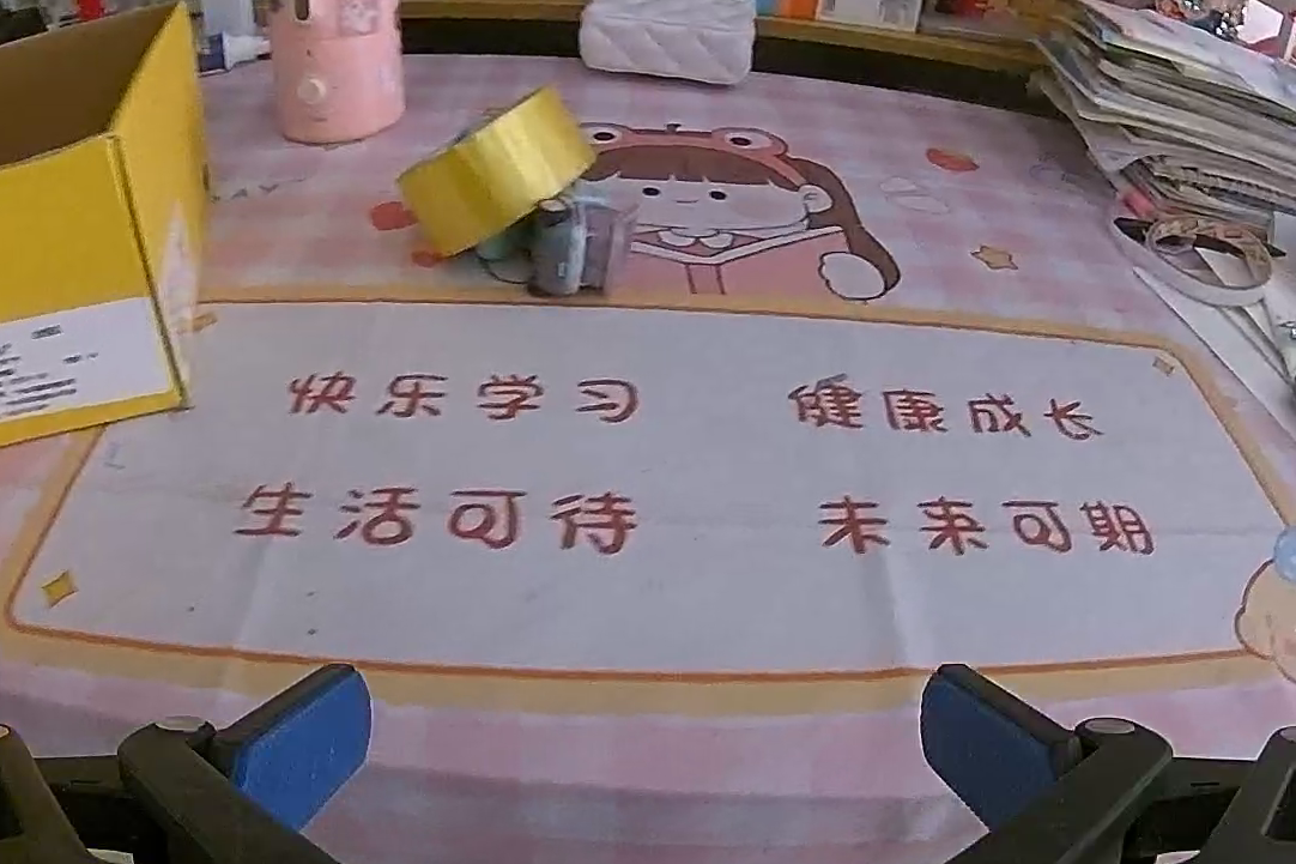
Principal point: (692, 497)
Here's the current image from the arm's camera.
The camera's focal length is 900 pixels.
- Using a camera-centered coordinate system with x right, y down, z forward, where is the shiny yellow tape roll, in cm?
= (-5.4, -12.9, 36.6)
